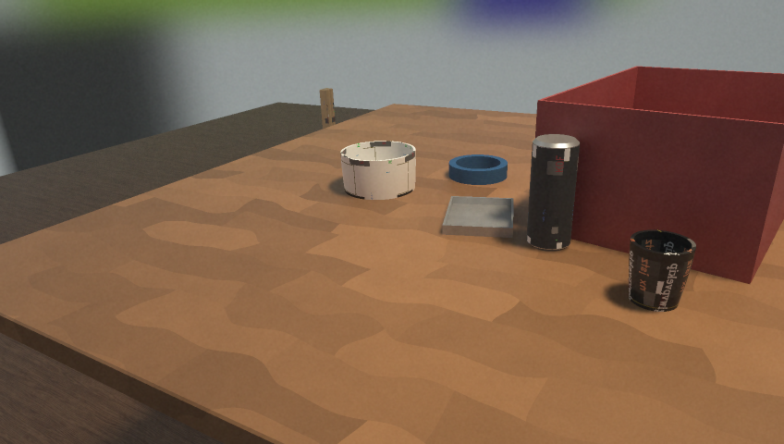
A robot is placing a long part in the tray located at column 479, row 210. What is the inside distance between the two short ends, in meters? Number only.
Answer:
0.11
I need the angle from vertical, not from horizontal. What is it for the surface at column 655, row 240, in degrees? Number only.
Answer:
3
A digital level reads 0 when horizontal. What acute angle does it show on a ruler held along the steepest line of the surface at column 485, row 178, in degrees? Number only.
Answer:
90
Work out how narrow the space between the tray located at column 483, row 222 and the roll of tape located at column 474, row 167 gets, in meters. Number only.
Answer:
0.09
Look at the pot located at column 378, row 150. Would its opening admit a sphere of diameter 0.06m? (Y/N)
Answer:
Y
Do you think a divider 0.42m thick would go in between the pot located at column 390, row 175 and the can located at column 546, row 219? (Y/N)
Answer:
N
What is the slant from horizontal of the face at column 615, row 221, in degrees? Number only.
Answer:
90
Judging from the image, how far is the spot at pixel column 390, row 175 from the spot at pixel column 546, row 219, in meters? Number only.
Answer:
0.28
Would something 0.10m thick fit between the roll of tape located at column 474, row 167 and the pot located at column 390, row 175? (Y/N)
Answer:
N
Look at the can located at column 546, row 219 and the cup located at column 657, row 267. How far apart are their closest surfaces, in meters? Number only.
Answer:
0.10
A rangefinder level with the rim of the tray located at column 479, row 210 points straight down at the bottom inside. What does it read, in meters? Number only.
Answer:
0.01
